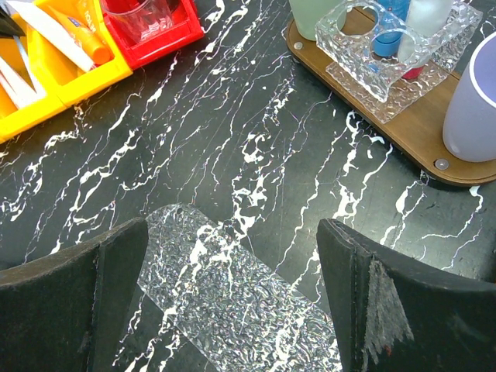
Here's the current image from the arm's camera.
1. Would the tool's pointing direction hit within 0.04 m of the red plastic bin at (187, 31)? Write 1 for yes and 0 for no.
0
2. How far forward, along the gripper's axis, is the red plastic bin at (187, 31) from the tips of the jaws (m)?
0.369 m
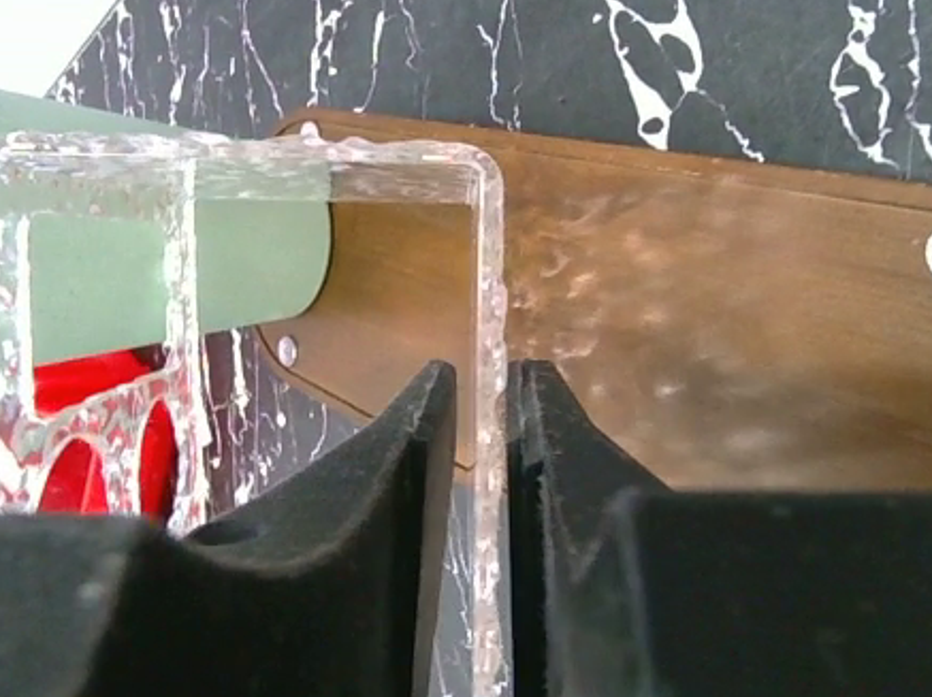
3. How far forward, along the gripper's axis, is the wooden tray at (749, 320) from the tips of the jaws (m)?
0.021 m
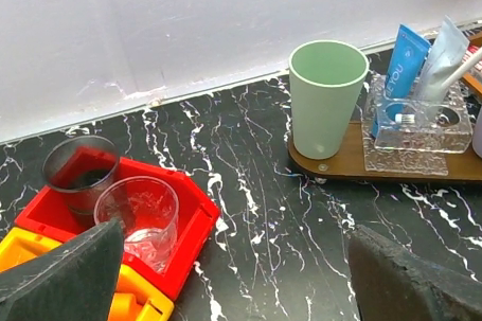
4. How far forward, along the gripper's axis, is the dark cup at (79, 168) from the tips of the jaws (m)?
0.239 m
